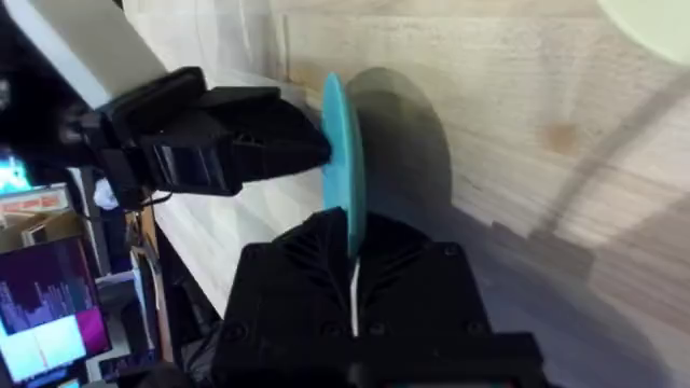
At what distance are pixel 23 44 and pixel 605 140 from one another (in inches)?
12.12

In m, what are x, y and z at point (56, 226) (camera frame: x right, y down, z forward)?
(-2.561, 0.336, 3.441)

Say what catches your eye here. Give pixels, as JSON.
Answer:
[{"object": "blue plate", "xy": [345, 151]}]

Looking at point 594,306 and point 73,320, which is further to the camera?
point 73,320

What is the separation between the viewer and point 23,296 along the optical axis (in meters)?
3.11

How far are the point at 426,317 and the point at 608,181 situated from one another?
0.08 metres

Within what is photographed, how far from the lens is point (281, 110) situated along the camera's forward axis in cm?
25.9

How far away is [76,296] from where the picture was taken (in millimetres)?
3321

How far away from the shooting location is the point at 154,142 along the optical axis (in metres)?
0.22

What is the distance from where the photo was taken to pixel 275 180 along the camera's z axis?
1.113ft

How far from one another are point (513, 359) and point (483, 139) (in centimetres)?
9.4

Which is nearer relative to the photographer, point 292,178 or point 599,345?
point 599,345

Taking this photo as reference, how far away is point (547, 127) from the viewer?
0.15 meters

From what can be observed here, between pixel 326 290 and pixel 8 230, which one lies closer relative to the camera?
pixel 326 290

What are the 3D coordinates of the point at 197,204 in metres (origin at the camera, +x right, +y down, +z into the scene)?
(-0.212, 0.022, 0.552)

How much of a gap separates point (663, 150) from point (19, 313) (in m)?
4.14

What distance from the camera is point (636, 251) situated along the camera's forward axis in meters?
0.13

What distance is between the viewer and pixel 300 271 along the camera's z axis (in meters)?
0.15
